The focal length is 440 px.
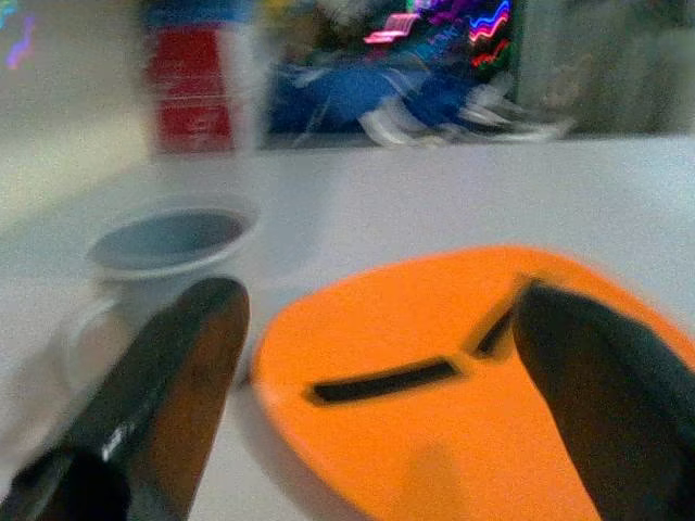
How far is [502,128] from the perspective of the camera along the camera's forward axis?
0.864 m

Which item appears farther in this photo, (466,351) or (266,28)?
(266,28)

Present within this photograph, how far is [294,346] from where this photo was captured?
10.08 inches

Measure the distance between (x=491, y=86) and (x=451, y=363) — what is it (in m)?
0.891

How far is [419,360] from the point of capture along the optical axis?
251mm

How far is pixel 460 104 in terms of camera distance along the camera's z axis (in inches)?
34.36

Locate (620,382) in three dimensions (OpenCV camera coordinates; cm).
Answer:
(4.1, 1.9, 6.7)

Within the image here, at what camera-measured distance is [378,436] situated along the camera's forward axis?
201 millimetres

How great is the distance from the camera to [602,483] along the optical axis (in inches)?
2.84

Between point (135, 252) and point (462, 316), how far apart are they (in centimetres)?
20.0

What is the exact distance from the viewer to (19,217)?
0.486 meters

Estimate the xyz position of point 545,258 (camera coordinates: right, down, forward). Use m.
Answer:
(0.142, -0.001, 0.321)

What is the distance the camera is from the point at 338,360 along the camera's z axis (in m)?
0.252

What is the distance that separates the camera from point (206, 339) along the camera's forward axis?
0.076 m

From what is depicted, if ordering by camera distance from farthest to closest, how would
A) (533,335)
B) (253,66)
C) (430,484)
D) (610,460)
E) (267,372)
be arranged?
(253,66), (267,372), (430,484), (533,335), (610,460)

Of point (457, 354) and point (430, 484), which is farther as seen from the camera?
point (457, 354)

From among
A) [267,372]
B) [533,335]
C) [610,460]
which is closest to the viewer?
[610,460]

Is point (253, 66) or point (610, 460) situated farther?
point (253, 66)

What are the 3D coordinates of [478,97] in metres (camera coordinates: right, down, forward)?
(0.278, -0.359, 0.962)

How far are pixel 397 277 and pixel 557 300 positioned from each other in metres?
0.236

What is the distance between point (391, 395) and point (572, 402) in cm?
15.4

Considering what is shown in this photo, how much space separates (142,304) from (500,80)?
3.257ft

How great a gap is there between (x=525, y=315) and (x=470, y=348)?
0.547ft
